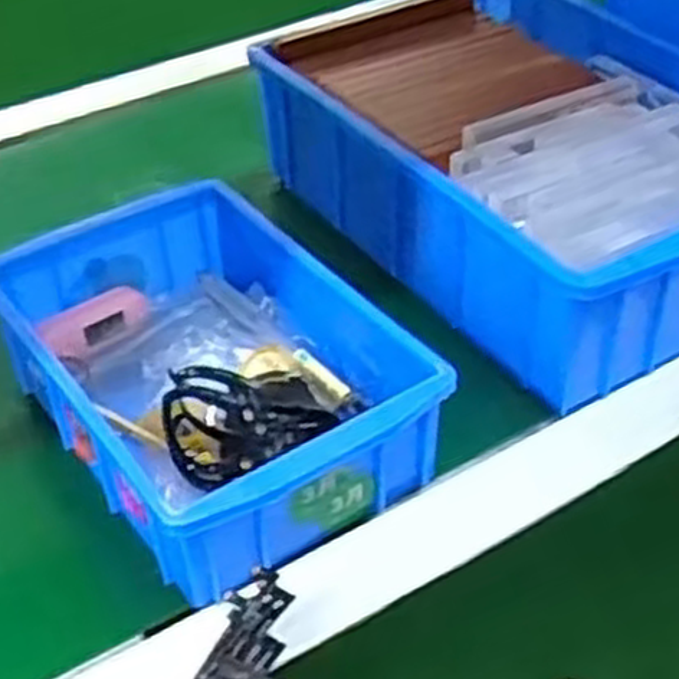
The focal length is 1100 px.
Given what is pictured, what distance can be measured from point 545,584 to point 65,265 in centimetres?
27.3

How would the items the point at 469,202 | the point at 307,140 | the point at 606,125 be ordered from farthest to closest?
the point at 307,140
the point at 606,125
the point at 469,202

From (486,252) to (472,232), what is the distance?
0.041ft

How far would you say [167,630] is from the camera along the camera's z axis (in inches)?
16.65

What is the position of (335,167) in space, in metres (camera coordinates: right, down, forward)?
(-0.002, -0.095, 0.610)

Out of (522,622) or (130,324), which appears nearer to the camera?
(522,622)

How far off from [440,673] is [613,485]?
0.400ft

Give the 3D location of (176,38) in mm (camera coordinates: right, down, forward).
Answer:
(-132, -243, 896)

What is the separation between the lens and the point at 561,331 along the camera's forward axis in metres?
0.478

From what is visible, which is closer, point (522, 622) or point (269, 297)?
point (522, 622)

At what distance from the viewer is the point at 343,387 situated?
497 mm

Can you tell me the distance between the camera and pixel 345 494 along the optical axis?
0.447 metres

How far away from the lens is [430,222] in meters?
0.547

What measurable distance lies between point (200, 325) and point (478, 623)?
0.210 m

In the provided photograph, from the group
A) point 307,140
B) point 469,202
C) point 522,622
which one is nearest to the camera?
point 522,622

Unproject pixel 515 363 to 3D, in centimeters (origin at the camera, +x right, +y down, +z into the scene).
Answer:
(8.4, 1.2, 52.0)

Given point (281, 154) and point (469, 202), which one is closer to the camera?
point (469, 202)

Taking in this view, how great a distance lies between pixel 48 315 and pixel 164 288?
62mm

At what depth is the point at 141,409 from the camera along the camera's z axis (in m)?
0.508

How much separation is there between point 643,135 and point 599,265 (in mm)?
118

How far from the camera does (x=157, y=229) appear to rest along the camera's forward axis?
55.4 centimetres

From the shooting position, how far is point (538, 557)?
1.422 ft

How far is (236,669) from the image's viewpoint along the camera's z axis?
361mm
